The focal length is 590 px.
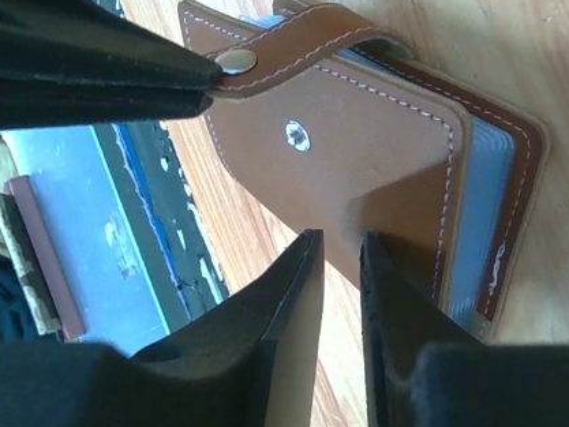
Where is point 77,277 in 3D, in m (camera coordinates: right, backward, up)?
(-0.216, -0.661, -0.066)

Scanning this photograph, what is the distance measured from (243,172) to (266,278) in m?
0.089

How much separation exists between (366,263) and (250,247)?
15.5cm

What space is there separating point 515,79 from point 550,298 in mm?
52

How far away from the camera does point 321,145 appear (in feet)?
0.476

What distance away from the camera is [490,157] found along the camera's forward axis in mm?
118

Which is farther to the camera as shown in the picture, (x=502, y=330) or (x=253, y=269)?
(x=253, y=269)

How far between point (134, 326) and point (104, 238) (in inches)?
2.98

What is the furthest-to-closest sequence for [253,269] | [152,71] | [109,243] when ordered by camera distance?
[109,243], [253,269], [152,71]

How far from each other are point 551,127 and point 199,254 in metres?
0.239

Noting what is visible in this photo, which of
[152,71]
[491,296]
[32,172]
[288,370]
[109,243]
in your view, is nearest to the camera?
[288,370]

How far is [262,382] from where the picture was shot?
0.069m

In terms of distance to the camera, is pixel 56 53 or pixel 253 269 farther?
pixel 253 269

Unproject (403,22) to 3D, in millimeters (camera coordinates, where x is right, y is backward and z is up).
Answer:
(31, -147, 50)

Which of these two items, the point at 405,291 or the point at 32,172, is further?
the point at 32,172

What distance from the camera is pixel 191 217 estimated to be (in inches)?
12.79

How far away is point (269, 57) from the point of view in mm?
130

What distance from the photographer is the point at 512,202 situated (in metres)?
0.125

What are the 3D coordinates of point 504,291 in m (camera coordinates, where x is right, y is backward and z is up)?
(0.053, -0.139, -0.019)

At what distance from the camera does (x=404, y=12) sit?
14.5 centimetres

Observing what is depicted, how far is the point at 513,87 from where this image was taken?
12.4 centimetres

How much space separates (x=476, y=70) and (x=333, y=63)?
3.5cm

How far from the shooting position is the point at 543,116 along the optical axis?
12.0 cm
